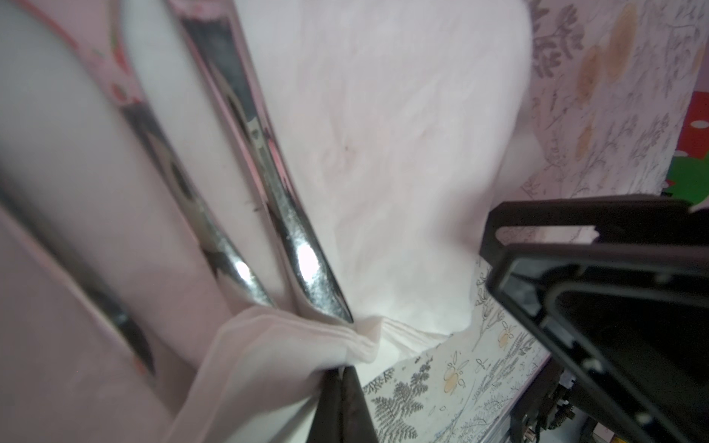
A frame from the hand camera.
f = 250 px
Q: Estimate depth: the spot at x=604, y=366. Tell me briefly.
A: Estimated at 6.7 centimetres.
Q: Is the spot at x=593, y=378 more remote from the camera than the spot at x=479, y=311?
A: no
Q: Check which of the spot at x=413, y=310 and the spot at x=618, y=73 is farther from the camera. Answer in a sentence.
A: The spot at x=618, y=73 sits farther back.
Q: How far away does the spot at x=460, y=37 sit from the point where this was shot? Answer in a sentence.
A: That's 8.2 centimetres.
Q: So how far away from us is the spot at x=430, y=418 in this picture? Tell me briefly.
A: Roughly 15.3 centimetres from the viewpoint.
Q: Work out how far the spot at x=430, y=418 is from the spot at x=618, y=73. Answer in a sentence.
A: They're about 23.7 centimetres apart.
